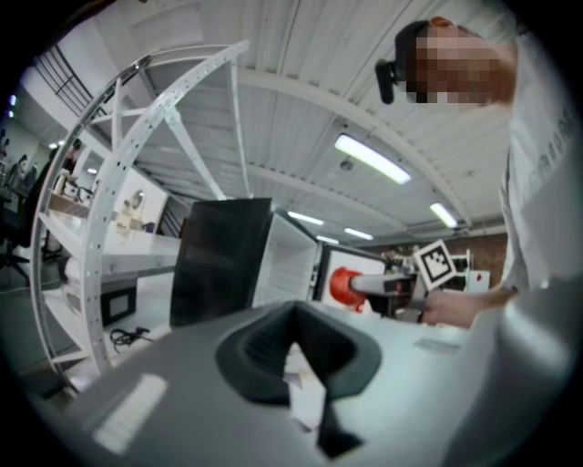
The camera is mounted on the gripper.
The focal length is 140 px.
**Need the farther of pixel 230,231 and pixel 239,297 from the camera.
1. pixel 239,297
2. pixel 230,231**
2.

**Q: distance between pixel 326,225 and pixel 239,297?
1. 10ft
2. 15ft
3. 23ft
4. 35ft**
2.

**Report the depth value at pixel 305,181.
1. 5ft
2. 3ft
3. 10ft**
3.

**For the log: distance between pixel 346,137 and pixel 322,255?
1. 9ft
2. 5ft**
2.

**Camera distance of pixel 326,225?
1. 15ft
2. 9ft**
1.

